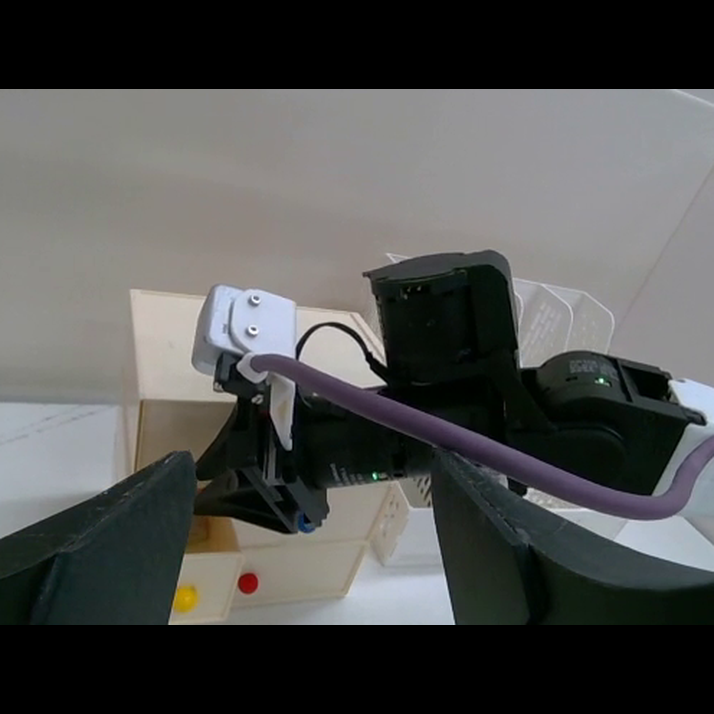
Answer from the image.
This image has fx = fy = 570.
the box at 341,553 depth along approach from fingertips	15cm.
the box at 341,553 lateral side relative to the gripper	Right.
